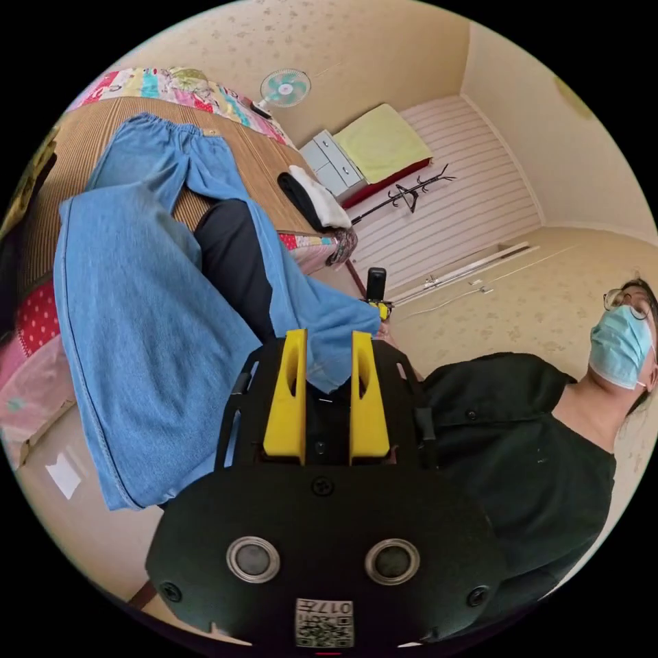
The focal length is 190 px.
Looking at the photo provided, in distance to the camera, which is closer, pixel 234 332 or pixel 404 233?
pixel 234 332

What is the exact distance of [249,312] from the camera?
1.398ft

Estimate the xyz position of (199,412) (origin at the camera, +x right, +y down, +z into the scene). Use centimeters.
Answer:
(-17.5, 9.9, 20.4)

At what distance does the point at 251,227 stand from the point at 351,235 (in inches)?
52.86

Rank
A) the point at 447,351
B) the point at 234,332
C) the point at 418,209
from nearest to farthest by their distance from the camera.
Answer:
the point at 234,332 → the point at 447,351 → the point at 418,209

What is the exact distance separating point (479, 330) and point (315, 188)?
1.451 meters

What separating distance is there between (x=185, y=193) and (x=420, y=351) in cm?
161.9

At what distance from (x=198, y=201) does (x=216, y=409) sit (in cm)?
65.4

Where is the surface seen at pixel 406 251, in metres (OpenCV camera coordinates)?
(1.355, -1.569, 3.213)

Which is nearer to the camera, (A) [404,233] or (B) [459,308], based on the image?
(B) [459,308]

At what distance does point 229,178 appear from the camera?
1.925 ft

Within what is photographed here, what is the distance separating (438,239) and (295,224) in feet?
10.051

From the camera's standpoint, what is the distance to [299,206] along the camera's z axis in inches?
40.31

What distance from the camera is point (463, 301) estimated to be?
1577mm

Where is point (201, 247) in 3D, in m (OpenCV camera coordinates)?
(-0.309, -0.207, 0.360)

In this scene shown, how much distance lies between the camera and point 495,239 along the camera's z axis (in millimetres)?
2460

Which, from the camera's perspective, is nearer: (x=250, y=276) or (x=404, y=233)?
(x=250, y=276)

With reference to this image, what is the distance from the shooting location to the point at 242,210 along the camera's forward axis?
1.265 feet

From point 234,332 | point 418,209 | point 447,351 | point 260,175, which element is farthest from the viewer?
point 418,209

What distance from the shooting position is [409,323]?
1.891 meters

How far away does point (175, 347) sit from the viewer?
0.204m

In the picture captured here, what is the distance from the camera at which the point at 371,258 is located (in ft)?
11.624

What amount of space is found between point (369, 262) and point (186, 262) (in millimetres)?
3707
